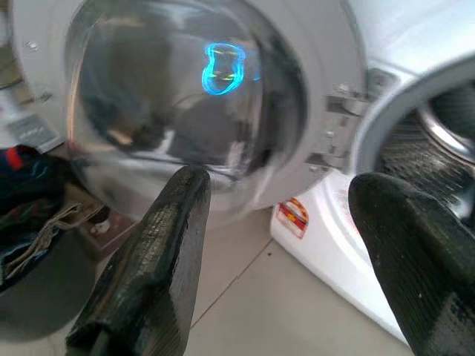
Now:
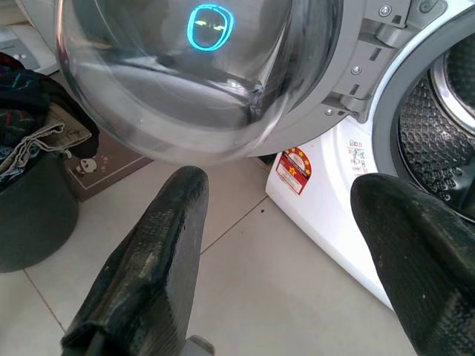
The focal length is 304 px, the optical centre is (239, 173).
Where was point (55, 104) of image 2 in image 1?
[68, 182]
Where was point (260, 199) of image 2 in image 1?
[266, 242]
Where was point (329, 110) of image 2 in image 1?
[313, 167]
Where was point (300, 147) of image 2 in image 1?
[295, 197]
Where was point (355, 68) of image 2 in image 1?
[329, 132]
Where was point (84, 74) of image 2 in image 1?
[95, 168]
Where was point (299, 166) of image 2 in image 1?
[297, 213]
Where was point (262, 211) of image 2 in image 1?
[269, 254]
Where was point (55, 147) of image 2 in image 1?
[73, 224]
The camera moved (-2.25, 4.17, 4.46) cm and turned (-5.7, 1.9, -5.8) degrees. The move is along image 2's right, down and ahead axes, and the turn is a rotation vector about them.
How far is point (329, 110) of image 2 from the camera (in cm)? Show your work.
In image 1: (313, 167)
Lens distortion: small
Without the rotation = (313, 167) rotated by (5.7, -1.9, 5.8) degrees = (305, 144)
Parallax in y = 144 - 110 = 34 px
Pixels from centre = 144 - 173 = -29 px
Depth = (focal length × move down - pixels from centre × move ahead) / parallax = (304 × 4.17 - (-29) × 4.46) / 34 = (1267.68 - (-129.34)) / 34 = 1397.02 / 34 = 41.1 cm
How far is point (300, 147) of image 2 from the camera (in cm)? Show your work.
In image 1: (295, 197)
Lens distortion: small
Without the rotation = (295, 197) rotated by (5.7, -1.9, 5.8) degrees = (283, 172)
Parallax in y = 172 - 147 = 25 px
Pixels from centre = 172 - 173 = -1 px
Depth = (focal length × move down - pixels from centre × move ahead) / parallax = (304 × 4.17 - (-1) × 4.46) / 25 = (1267.68 - (-4.46)) / 25 = 1272.14 / 25 = 50.9 cm
